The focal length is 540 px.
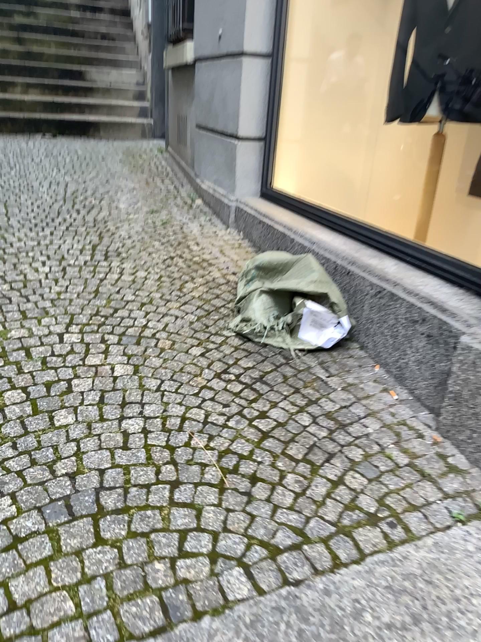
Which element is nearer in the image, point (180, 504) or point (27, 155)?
point (180, 504)

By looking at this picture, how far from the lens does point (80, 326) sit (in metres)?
1.87

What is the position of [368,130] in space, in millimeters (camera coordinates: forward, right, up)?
(3061, 736, 1049)

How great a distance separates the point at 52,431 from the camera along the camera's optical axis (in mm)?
1369

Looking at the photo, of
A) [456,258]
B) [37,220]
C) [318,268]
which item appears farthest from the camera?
[37,220]

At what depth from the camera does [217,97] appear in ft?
10.3

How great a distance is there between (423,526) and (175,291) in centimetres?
133

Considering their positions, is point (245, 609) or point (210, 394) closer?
point (245, 609)

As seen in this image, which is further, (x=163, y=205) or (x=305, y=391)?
(x=163, y=205)

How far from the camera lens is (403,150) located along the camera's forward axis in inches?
111

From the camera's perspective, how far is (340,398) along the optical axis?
1597 mm

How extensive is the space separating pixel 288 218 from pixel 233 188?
2.62 ft

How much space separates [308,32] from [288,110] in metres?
0.39

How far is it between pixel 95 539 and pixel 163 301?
1134 mm

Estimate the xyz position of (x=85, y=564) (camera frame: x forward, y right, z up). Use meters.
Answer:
(1.03, -0.30, -0.48)

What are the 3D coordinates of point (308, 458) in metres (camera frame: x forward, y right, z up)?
(1.35, 0.17, -0.37)

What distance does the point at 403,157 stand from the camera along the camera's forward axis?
9.29ft

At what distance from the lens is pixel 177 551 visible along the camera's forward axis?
107 centimetres

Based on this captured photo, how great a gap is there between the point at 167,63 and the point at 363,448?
366 cm

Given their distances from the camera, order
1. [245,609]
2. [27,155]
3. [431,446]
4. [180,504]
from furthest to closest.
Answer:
1. [27,155]
2. [431,446]
3. [180,504]
4. [245,609]

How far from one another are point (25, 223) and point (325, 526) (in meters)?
2.28

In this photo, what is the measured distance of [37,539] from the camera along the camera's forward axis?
3.54 feet

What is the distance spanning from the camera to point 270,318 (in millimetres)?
1869
